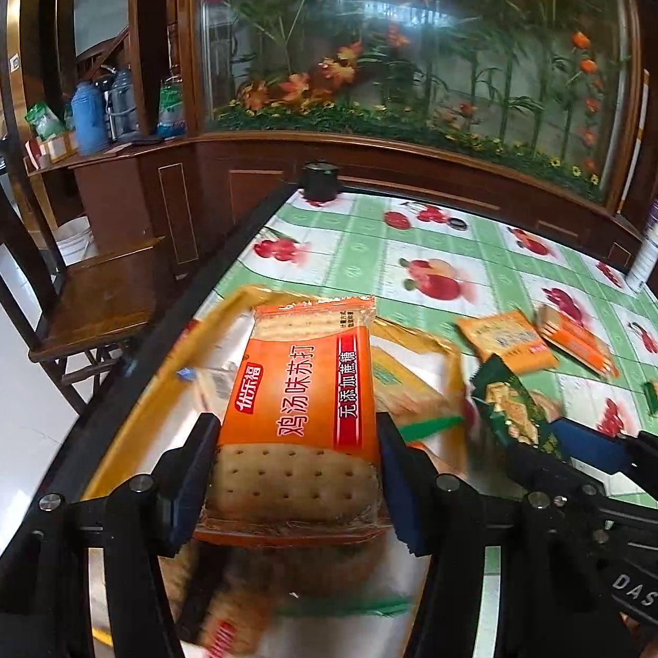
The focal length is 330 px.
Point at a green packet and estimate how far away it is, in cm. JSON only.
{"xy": [494, 370], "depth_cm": 15.1}
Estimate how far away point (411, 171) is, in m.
1.03
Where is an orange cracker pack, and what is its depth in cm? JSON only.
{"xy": [293, 476], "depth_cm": 9.6}
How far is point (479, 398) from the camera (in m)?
0.14
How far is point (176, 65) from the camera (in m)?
0.96
